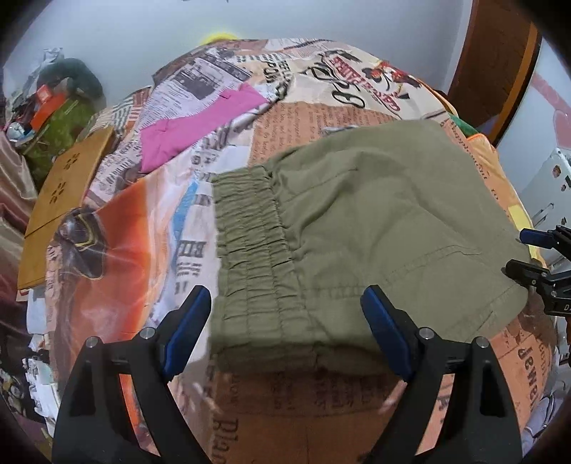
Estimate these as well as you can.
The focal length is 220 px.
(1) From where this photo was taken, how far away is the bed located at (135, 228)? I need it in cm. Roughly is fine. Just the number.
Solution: 24
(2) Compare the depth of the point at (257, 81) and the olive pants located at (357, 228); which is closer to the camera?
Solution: olive pants located at (357, 228)
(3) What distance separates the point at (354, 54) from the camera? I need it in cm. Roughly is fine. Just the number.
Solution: 44
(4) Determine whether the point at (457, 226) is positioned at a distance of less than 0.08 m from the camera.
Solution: no
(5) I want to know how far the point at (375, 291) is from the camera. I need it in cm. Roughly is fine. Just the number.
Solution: 9
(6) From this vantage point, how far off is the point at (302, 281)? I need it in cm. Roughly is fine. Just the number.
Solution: 12
